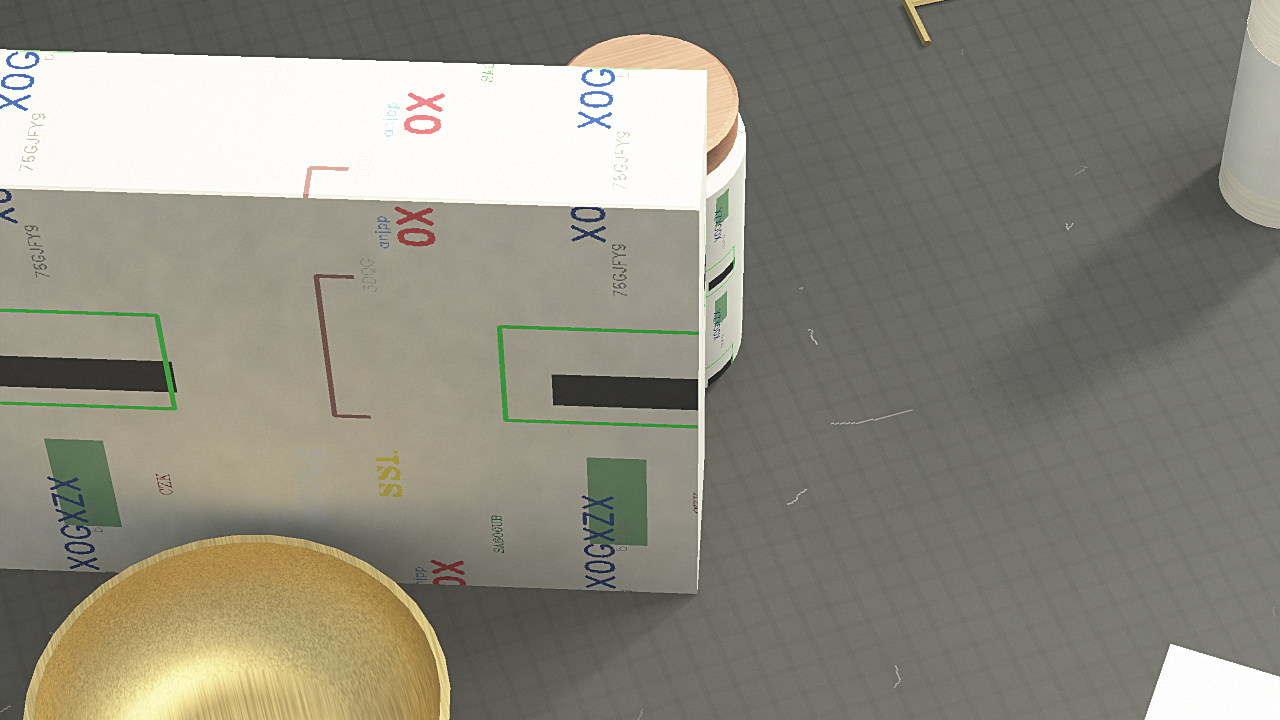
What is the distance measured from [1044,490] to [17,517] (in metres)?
0.346

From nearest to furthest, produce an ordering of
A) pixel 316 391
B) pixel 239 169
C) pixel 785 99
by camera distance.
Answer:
pixel 239 169 < pixel 316 391 < pixel 785 99

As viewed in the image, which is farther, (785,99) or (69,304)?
(785,99)

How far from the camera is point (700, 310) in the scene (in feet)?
3.240

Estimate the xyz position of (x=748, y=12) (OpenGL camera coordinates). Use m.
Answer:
(0.042, 0.135, -1.258)

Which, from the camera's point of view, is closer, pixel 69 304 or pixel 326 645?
pixel 69 304

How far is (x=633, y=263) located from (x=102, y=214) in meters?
0.156

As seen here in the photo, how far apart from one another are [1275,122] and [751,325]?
0.650ft

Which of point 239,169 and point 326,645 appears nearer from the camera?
point 239,169

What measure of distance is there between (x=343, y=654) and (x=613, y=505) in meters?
0.101

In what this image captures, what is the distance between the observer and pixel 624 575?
1075 millimetres

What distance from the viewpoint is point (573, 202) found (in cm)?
93.6

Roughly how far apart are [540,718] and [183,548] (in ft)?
0.420

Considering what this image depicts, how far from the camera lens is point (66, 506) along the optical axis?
41.80 inches

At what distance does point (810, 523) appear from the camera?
3.610 ft

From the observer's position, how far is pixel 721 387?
1.139 meters

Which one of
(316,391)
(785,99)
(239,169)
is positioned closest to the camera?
(239,169)

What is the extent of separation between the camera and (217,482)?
1.047 m

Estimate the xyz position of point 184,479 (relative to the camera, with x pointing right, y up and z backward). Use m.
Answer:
(-0.147, -0.039, -1.047)

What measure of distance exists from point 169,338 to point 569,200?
141 millimetres

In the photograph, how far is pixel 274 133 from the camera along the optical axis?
955 mm

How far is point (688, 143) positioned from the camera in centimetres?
95.1

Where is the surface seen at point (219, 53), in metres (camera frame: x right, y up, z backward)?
(-0.162, 0.118, -1.247)
